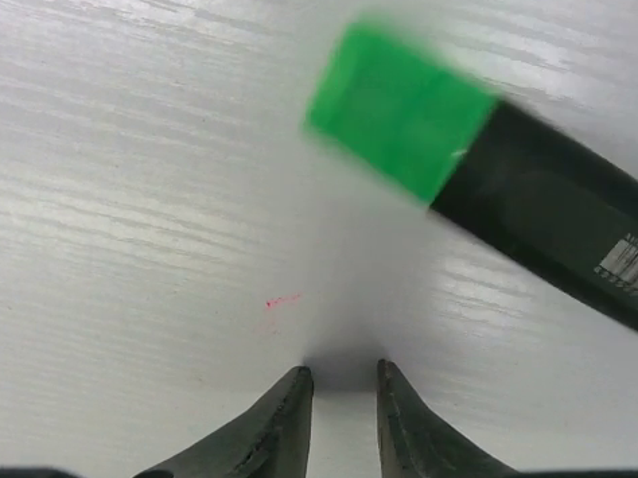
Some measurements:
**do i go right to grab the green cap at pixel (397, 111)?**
Yep

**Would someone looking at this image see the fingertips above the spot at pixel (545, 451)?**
Yep

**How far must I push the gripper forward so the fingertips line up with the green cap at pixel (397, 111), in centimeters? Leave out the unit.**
2.0

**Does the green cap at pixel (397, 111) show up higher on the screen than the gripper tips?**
Yep

